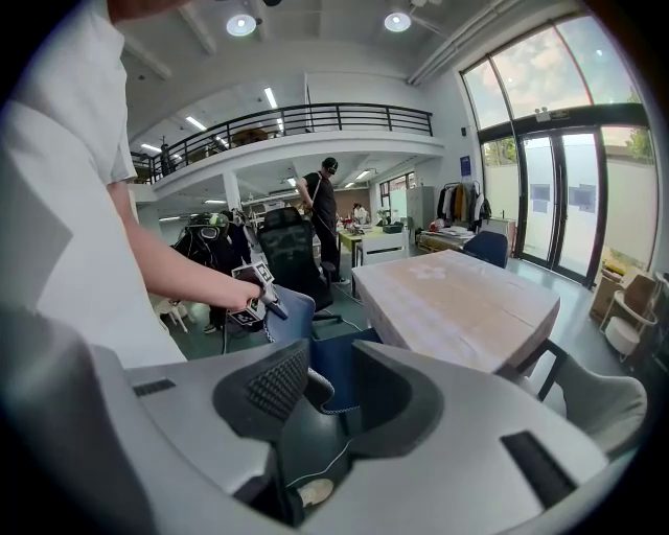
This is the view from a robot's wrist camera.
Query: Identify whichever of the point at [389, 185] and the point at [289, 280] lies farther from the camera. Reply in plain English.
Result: The point at [389, 185] is the more distant one.
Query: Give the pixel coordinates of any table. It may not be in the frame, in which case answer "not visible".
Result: [460, 304]
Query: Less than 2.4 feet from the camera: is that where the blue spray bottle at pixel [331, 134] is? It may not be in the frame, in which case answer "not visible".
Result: not visible
